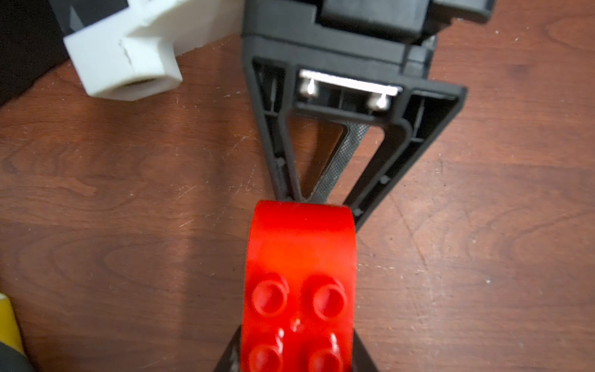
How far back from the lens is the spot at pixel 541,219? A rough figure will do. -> 7 inches
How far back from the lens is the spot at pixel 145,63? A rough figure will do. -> 4 inches
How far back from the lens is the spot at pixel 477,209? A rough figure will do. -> 7 inches
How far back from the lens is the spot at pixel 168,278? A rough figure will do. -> 7 inches
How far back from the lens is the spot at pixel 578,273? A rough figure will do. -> 6 inches
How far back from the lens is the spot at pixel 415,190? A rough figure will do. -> 7 inches
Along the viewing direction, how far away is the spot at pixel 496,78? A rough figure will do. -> 7 inches
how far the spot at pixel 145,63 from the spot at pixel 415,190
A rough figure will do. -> 6 inches
